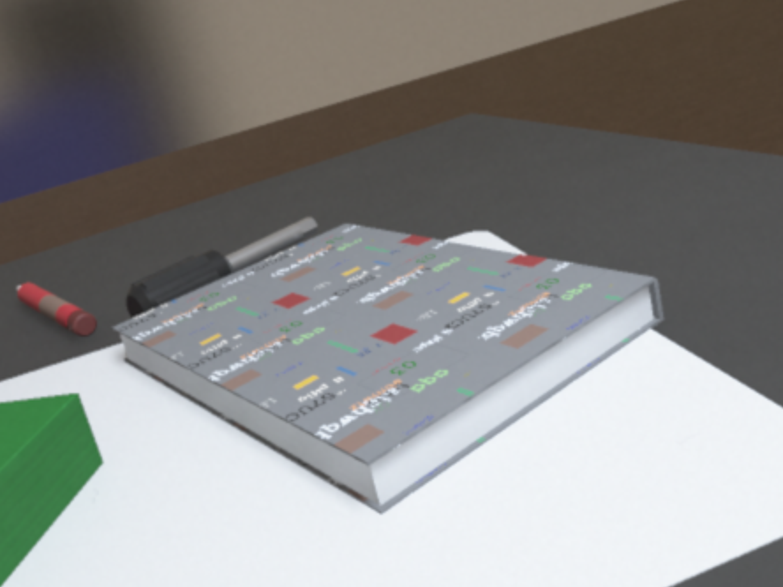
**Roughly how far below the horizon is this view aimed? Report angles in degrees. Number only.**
21

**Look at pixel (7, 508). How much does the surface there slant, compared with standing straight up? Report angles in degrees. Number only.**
0

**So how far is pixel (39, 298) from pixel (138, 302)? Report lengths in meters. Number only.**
0.091

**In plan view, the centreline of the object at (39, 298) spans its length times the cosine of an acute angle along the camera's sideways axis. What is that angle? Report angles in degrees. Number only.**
51

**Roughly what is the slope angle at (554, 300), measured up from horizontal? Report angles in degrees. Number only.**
0

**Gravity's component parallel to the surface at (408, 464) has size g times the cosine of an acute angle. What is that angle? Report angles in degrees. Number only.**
0

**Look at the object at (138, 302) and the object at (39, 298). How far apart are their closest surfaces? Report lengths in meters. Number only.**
0.022

